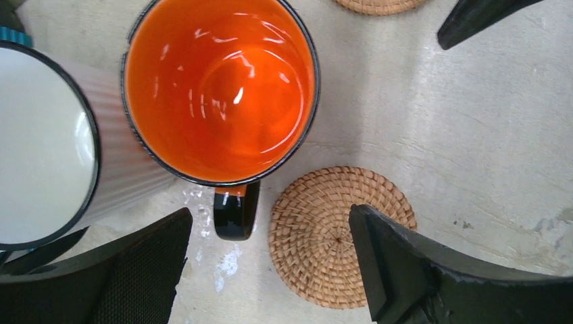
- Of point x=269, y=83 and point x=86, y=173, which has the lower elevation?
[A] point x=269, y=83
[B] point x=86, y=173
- [A]
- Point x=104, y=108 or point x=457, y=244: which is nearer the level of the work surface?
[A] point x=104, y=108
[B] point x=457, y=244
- [B]
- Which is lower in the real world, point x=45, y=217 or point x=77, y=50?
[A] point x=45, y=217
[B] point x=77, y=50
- [B]
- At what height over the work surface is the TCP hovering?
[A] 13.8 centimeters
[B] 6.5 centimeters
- [B]
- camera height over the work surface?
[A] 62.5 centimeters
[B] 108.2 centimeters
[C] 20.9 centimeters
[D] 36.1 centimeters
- [C]
